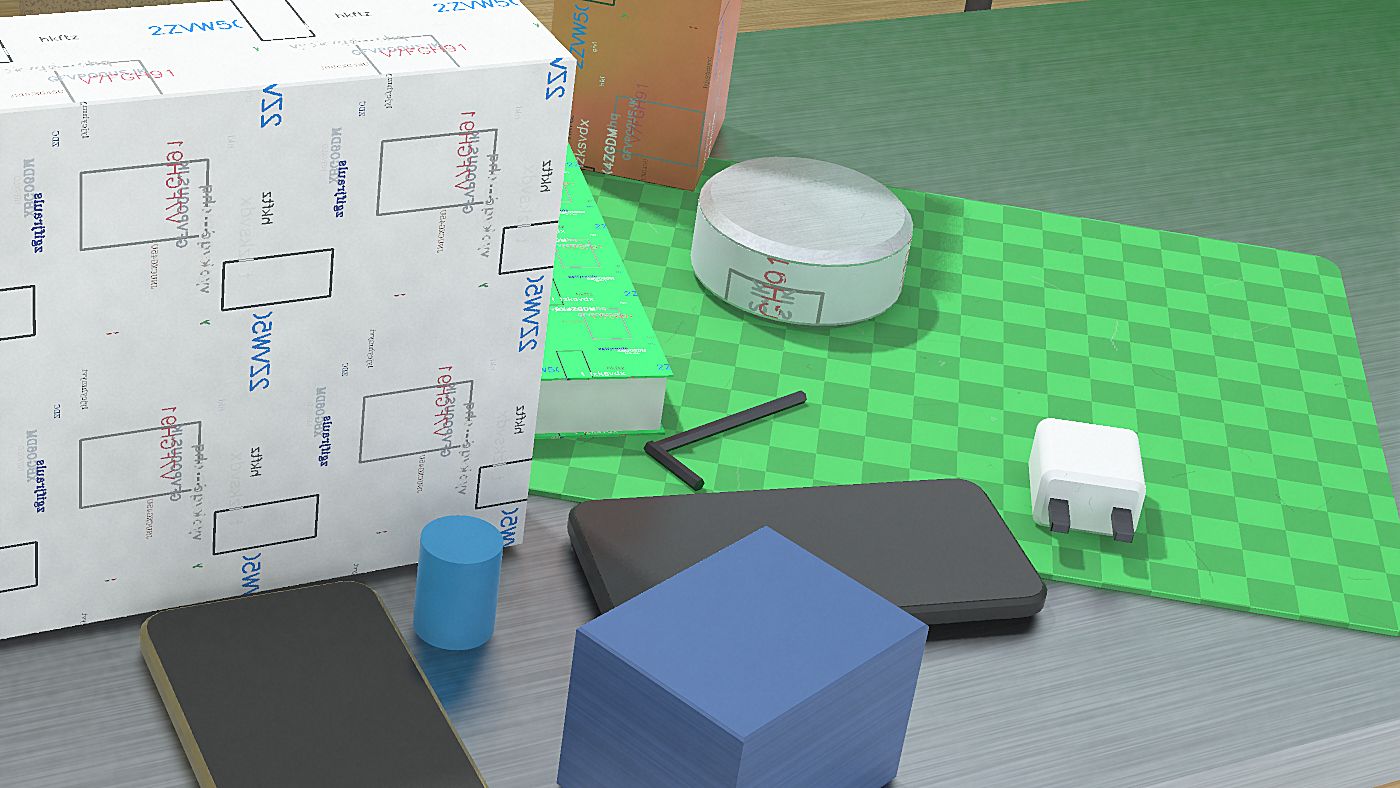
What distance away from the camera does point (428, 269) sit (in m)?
0.77

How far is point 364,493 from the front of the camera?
80.4 centimetres

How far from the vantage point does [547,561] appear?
844 mm

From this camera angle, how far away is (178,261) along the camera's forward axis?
72.9 centimetres

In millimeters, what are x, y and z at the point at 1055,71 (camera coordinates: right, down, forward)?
(171, -156, 1237)

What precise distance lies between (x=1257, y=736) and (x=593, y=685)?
227 millimetres

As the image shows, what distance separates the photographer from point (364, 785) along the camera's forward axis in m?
0.73

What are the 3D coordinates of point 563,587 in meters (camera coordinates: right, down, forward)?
(-0.044, 0.063, 0.833)

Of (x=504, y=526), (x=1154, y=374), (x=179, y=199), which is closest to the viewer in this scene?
(x=179, y=199)

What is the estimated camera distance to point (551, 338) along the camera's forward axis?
912 millimetres

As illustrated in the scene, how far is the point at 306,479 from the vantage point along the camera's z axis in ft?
2.60

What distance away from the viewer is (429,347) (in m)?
0.79

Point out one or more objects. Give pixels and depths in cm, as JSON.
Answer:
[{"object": "can", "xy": [801, 242], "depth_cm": 97.6}, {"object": "hex key", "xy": [713, 429], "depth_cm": 91.6}]

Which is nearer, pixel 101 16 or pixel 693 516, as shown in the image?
pixel 101 16

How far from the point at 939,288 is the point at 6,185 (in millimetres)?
444

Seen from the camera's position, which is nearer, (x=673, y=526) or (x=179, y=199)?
(x=179, y=199)

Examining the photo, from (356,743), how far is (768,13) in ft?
7.35

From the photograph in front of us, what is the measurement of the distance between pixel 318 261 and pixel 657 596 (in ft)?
0.46
